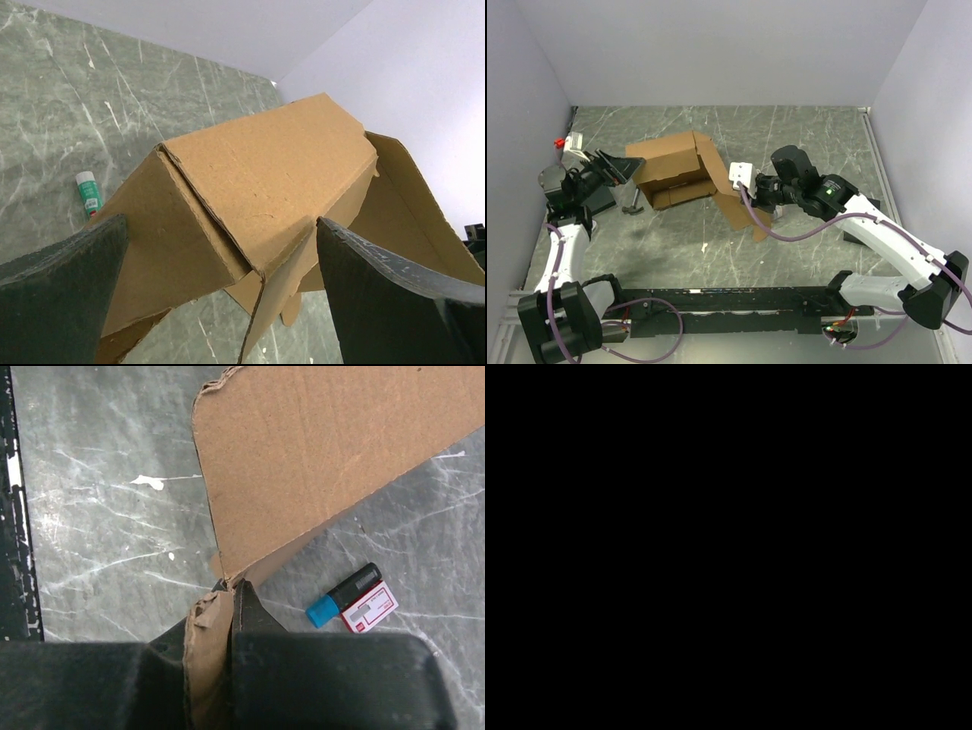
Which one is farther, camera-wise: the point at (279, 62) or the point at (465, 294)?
the point at (279, 62)
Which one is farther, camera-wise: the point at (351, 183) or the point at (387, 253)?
the point at (351, 183)
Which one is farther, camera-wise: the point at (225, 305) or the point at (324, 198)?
the point at (225, 305)
